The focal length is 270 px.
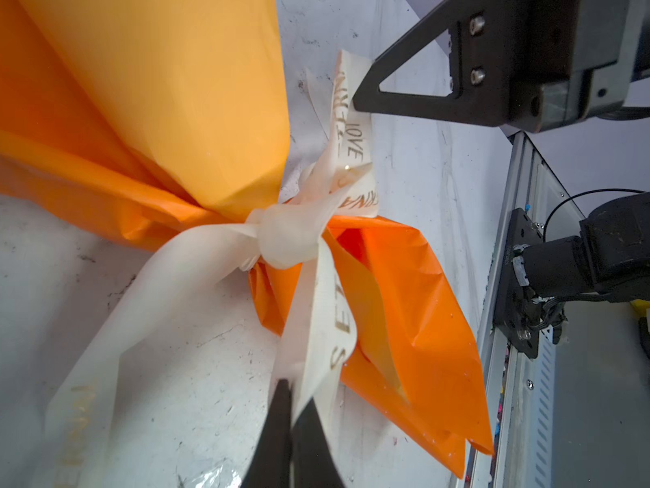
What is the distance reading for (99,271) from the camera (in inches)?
5.24

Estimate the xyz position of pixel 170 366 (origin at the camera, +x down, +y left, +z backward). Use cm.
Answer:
(6.2, 8.5, -14.2)

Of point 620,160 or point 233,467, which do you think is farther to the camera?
point 620,160

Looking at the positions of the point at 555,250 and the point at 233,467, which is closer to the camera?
the point at 233,467

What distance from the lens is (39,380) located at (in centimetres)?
11.1

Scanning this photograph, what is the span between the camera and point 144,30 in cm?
8.4

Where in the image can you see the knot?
[285,240]

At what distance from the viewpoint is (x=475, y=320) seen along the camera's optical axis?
0.316 metres

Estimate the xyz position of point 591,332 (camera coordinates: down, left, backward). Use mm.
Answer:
(127, -408, -477)

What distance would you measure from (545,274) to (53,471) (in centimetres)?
44.9

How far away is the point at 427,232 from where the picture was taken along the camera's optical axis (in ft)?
1.017

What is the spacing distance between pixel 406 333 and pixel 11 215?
0.216 m

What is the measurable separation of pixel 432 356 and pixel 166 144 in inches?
6.80

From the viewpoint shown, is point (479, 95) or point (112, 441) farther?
point (479, 95)

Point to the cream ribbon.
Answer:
[328,338]

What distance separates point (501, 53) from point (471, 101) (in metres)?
0.021

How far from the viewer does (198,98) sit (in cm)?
9.6

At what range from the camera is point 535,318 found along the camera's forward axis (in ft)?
1.173

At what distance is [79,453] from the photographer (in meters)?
0.113
